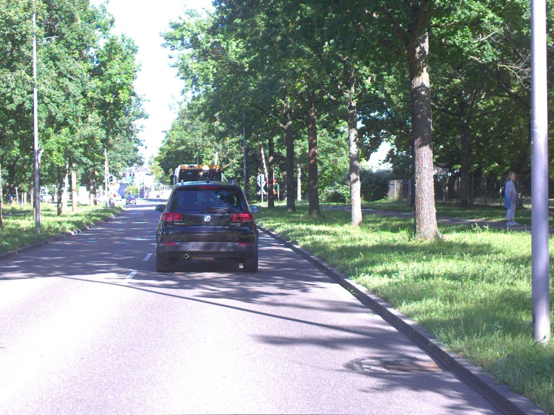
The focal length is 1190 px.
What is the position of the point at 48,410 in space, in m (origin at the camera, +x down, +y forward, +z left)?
(1.41, 8.25, 1.59)

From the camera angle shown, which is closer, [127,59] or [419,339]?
[419,339]

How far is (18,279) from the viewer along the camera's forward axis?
2075 centimetres

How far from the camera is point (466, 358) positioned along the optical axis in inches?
401

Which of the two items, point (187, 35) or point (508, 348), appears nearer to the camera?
point (508, 348)

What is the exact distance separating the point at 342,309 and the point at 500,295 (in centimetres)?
204

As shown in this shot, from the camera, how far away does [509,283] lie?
1609 centimetres

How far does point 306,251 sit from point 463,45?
6.02 meters

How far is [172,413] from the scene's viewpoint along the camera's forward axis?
8.07 meters

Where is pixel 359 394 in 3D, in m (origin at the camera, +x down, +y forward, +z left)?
(1.40, 8.97, -0.62)

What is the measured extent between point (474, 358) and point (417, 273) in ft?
26.9

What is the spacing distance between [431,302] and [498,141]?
4966cm

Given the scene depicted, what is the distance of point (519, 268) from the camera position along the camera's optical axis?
18682 millimetres

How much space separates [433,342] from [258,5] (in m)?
25.1

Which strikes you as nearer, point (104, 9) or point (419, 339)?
point (419, 339)

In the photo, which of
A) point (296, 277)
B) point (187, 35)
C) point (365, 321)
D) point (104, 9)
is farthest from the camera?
point (104, 9)

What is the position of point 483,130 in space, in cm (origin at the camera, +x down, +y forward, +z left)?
(-405, 6264, -1087)

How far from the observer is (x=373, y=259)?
70.6 feet

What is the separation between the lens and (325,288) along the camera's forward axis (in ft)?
59.6

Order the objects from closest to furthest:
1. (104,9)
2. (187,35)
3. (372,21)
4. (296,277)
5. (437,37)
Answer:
(296,277) < (372,21) < (437,37) < (187,35) < (104,9)

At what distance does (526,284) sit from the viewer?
16140 millimetres

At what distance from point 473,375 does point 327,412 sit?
1.79 metres

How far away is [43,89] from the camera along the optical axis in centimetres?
4126
